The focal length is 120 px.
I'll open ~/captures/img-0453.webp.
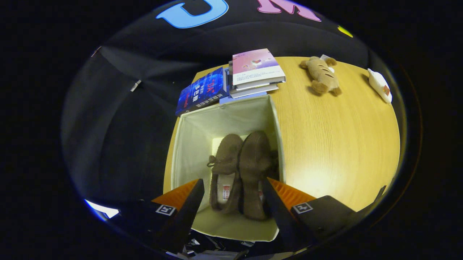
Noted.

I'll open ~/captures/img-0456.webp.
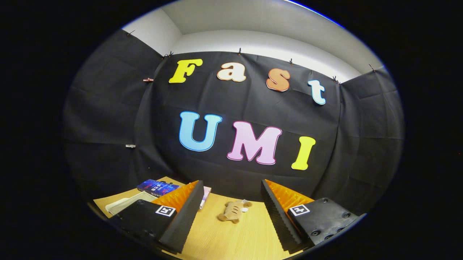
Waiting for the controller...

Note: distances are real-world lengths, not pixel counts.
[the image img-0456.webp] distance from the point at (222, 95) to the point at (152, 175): 112.2 centimetres
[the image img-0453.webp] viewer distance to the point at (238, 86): 34.1 centimetres
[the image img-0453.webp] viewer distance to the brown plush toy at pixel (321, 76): 27.3 centimetres
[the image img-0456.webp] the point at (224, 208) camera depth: 61.3 centimetres
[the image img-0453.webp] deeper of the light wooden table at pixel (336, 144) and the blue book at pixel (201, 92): the blue book
